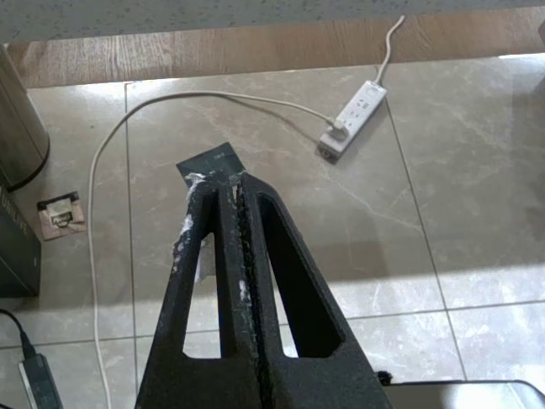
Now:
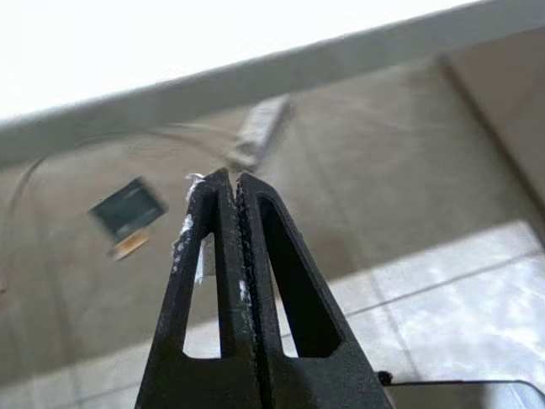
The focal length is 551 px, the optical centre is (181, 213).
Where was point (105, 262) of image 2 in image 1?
[181, 214]
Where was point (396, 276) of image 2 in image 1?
[464, 286]
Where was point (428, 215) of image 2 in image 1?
[509, 234]
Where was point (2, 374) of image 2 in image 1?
[67, 297]
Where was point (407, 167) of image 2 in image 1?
[496, 184]
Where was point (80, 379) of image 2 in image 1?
[139, 316]
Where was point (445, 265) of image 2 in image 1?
[517, 286]
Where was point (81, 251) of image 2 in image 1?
[160, 200]
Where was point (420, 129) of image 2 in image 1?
[517, 149]
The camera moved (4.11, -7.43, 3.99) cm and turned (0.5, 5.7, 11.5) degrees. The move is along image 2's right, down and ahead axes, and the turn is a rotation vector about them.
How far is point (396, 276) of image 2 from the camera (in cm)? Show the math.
Match in image 1: (464, 286)
Lens distortion: small
Without the rotation = (464, 286) rotated by (-0.5, -5.7, -11.5) degrees = (407, 237)
Shift in y = 237 − 276 = -39 px
Pixels from centre = 237 − 213 = 24 px
Depth = (focal length × move down − pixels from centre × move ahead) / shift = (551 × (-7.43) − 24 × 3.99) / (-39) = (-4093.93 − 95.76) / (-39) = -4189.69 / (-39) = 107.4 cm
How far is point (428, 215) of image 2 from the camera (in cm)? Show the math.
Match in image 1: (509, 234)
Lens distortion: small
Without the rotation = (509, 234) rotated by (-0.5, -5.7, -11.5) degrees = (437, 180)
Shift in y = 180 − 215 = -35 px
Pixels from centre = 180 − 213 = -33 px
Depth = (focal length × move down − pixels from centre × move ahead) / shift = (551 × (-7.43) − (-33) × 3.99) / (-35) = (-4093.93 − (-131.67)) / (-35) = -3962.26 / (-35) = 113.2 cm
